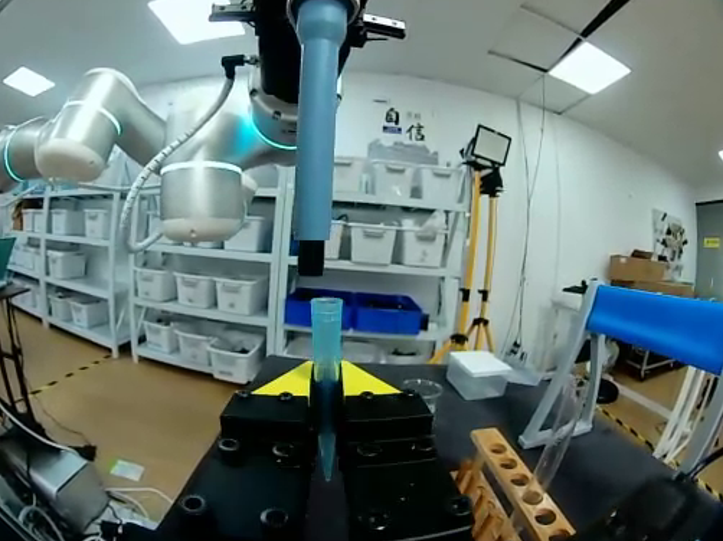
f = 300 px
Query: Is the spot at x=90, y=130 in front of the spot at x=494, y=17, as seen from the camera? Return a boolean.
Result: true
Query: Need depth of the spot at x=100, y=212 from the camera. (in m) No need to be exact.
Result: about 1.7 m
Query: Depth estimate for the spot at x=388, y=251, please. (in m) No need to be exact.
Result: about 1.8 m
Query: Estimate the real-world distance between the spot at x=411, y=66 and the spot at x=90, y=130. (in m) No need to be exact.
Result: about 2.6 m
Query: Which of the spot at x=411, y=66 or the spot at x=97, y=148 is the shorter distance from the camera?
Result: the spot at x=97, y=148
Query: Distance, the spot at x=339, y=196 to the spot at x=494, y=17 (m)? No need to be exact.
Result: about 1.7 m
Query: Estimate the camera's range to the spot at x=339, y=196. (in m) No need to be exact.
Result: about 1.8 m
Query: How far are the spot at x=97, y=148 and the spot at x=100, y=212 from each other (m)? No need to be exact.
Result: about 2.2 m
